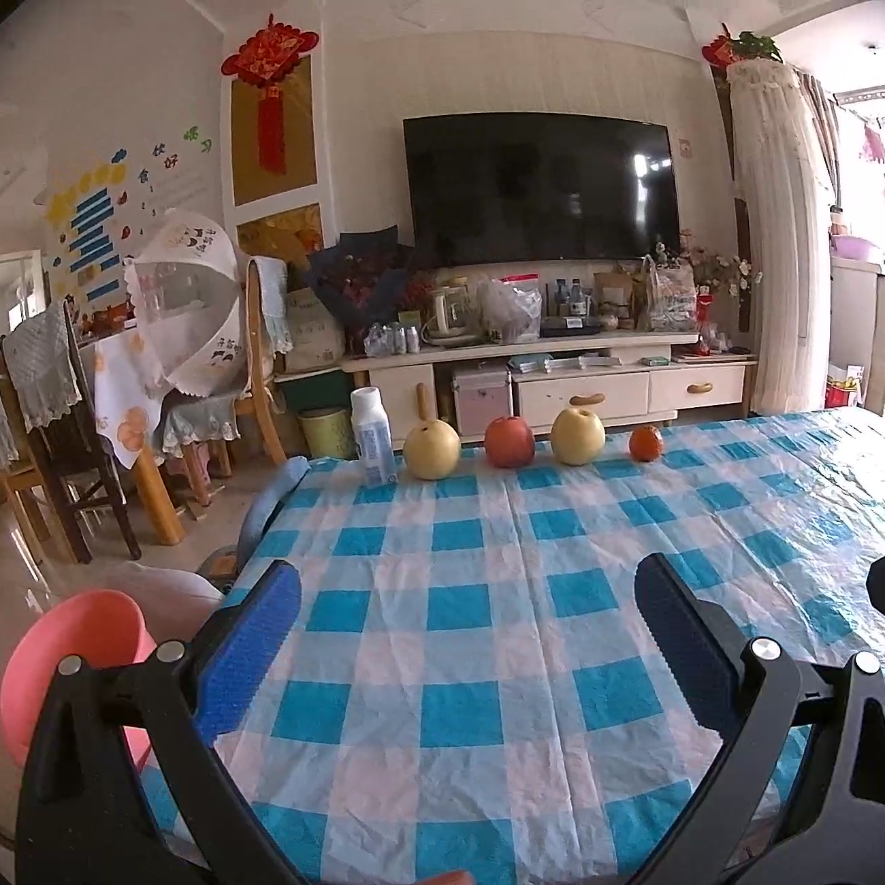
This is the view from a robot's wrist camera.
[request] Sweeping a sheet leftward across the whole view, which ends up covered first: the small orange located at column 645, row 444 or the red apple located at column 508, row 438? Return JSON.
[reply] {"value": "the small orange"}
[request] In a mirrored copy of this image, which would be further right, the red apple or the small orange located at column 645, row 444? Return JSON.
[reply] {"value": "the red apple"}
